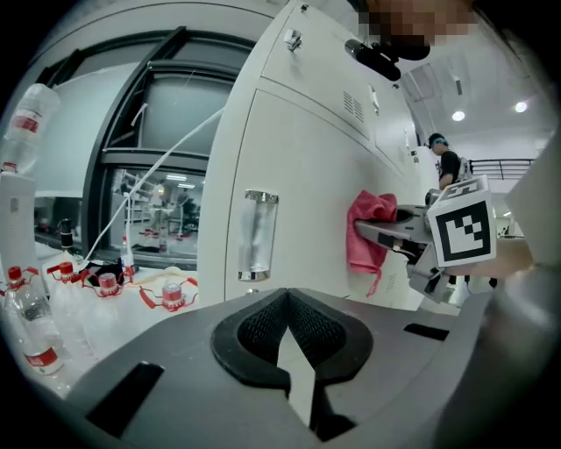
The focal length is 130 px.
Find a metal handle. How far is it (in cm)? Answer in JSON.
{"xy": [259, 234], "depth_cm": 15.4}
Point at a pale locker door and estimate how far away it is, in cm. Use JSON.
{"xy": [307, 167], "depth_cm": 17.6}
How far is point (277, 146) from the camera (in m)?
0.154
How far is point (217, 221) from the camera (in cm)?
13.2
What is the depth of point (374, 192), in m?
0.260
